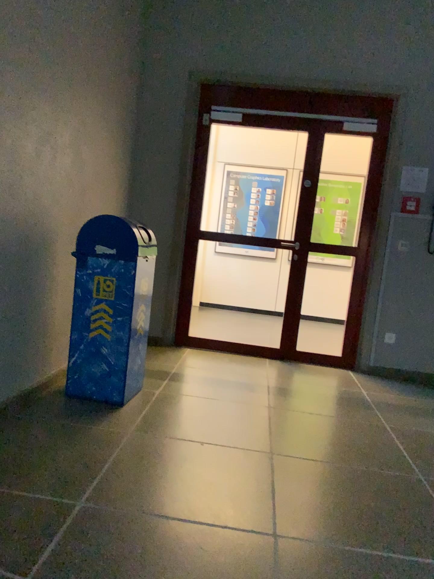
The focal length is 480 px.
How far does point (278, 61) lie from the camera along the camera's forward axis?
4164 mm

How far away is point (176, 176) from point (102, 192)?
996mm

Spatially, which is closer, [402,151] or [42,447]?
[42,447]

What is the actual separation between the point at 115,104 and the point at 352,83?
6.64 ft

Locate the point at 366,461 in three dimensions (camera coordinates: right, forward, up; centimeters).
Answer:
(76, 243, -90)

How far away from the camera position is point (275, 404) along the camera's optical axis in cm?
310

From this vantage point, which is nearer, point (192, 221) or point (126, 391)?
point (126, 391)

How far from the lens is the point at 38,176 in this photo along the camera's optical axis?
2.56 meters

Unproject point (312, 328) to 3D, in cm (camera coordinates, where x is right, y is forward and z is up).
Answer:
(88, 439, -41)

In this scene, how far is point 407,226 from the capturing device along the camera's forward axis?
163 inches

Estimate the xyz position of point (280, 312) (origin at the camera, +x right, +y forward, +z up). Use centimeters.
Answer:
(59, 442, -27)

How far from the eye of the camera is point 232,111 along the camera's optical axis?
4.24m

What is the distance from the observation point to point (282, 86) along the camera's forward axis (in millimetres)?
4195

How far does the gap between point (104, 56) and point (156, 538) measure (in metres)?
3.03

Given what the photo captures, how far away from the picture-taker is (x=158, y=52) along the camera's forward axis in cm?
424

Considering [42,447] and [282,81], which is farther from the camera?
[282,81]

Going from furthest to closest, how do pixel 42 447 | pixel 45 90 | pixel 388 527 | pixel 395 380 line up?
pixel 395 380 → pixel 45 90 → pixel 42 447 → pixel 388 527

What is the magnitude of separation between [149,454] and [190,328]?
7.53 feet

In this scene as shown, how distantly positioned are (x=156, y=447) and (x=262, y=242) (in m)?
2.52

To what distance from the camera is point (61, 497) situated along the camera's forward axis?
179 centimetres

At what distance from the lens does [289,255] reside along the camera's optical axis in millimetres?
4348

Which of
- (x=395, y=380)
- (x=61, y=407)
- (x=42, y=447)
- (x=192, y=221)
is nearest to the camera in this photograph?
(x=42, y=447)

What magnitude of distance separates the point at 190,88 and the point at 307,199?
1446mm
